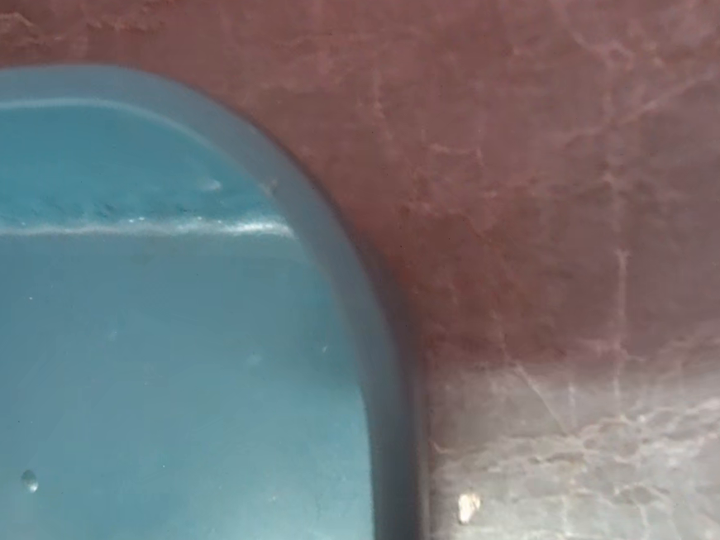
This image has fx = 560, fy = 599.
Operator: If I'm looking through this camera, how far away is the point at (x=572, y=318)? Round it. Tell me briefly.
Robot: I'd estimate 0.13 m.
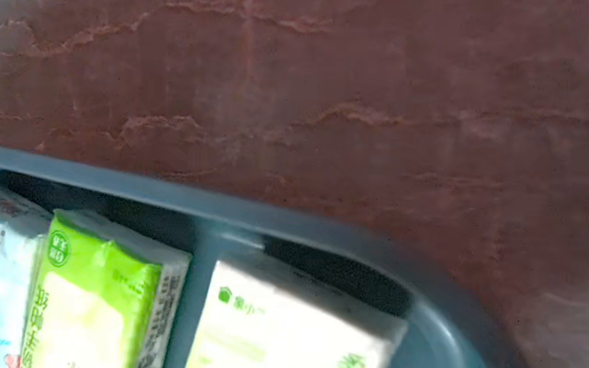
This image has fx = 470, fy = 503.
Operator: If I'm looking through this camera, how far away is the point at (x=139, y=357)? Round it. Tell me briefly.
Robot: I'd estimate 0.15 m.
